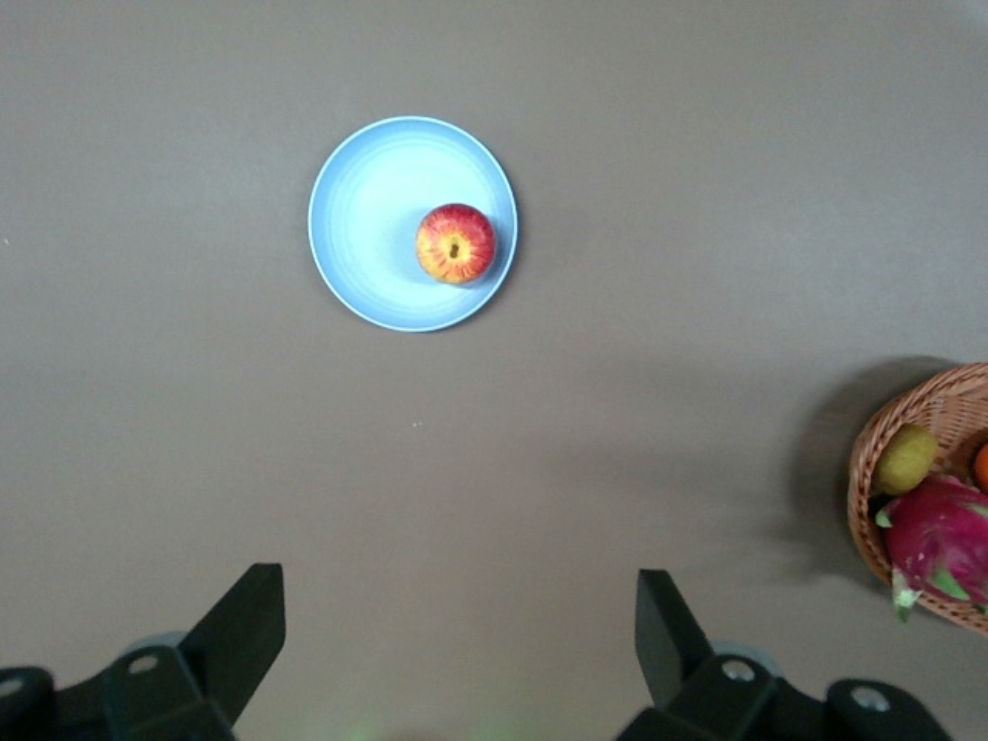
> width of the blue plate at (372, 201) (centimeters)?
20 centimeters
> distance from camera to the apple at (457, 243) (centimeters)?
52 centimeters
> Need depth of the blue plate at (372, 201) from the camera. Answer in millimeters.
580 millimeters
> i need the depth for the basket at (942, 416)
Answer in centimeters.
59 centimeters
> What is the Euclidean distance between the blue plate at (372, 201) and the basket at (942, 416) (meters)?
0.60 meters
